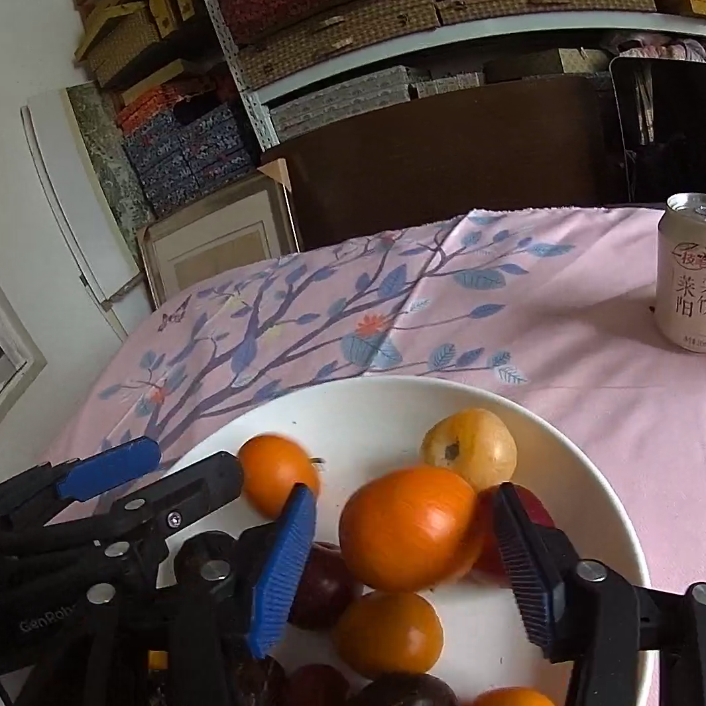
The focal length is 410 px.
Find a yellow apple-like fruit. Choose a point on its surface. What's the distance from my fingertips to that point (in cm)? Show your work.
Where the fingertips would meet: at (409, 501), depth ≈ 12.9 cm
Yellow apple-like fruit: at (469, 447), depth ≈ 16.6 cm
Ahead = object depth - fingertip depth = 16.6 - 12.9 = 3.7 cm
Right of the fingertips ≈ 2.5 cm
Down from the fingertips ≈ -1.3 cm
Straight-line distance = sqrt(ahead^2 + right^2 + down^2) = sqrt(3.7^2 + 2.5^2 + (-1.3)^2) = 4.7 cm
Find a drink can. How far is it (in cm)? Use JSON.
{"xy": [704, 276], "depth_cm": 18.1}
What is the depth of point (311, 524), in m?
0.12
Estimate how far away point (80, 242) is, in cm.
98.2
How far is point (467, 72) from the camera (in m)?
0.84
